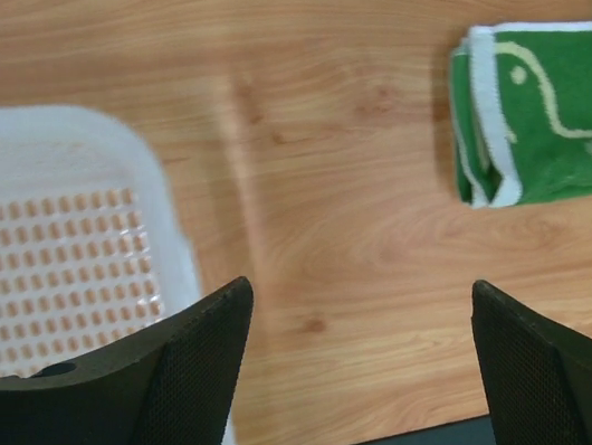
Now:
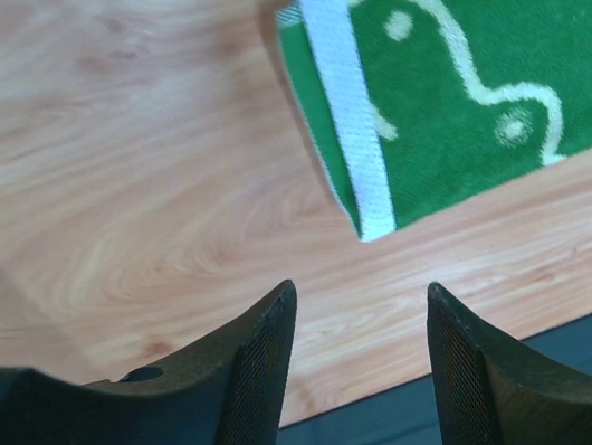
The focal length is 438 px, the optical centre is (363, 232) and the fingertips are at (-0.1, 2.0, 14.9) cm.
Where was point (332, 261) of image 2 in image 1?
[455, 277]
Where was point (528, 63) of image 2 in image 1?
[590, 119]
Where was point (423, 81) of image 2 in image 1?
[529, 113]
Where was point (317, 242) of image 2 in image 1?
[450, 259]
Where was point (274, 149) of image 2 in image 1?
[443, 183]
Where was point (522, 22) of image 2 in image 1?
[587, 93]
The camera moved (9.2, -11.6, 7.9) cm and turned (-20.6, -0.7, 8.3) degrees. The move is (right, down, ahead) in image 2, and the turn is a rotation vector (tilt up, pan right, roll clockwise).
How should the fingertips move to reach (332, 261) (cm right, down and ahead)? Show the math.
In image 1: (455, 277)
Lens distortion: small
With the camera's turn undone = (455, 277) rotated by (20.6, 0.7, -8.3) degrees = (458, 102)
Parallax in y = 102 - 261 = -159 px
Pixels from centre = 102 - 232 = -130 px
Depth = (focal length * move down - pixels from centre * move ahead) / parallax = (438 * (-11.6) - (-130) * 7.9) / (-159) = (-5080.8 - (-1027)) / (-159) = -4053.8 / (-159) = 25.5 cm
Right of the camera = (x - centre x) * depth / focal length = (332 - 363) * 25.5 / 438 = -1.8 cm
Down from the camera = (y - centre y) * depth / focal length = (261 - 232) * 25.5 / 438 = 1.7 cm
From the fingertips = (right, down, depth) - fingertips = (-1.8, 1.7, 25.5) - (-0.1, 2.0, 14.9) = (-1.7, -0.3, 10.6) cm
Would the fingertips close on that exact spot? no
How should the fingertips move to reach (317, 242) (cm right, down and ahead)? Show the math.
In image 1: (450, 259)
Lens distortion: small
With the camera's turn undone = (450, 259) rotated by (20.6, 0.7, -8.3) degrees = (451, 84)
Parallax in y = 84 - 242 = -158 px
Pixels from centre = 84 - 232 = -148 px
Depth = (focal length * move down - pixels from centre * move ahead) / parallax = (438 * (-11.6) - (-148) * 7.9) / (-158) = (-5080.8 - (-1169.2)) / (-158) = -3911.6 / (-158) = 24.8 cm
Right of the camera = (x - centre x) * depth / focal length = (317 - 363) * 24.8 / 438 = -2.6 cm
Down from the camera = (y - centre y) * depth / focal length = (242 - 232) * 24.8 / 438 = 0.6 cm
From the fingertips = (right, down, depth) - fingertips = (-2.6, 0.6, 24.8) - (-0.1, 2.0, 14.9) = (-2.5, -1.4, 9.9) cm
Would the fingertips close on that exact spot? no
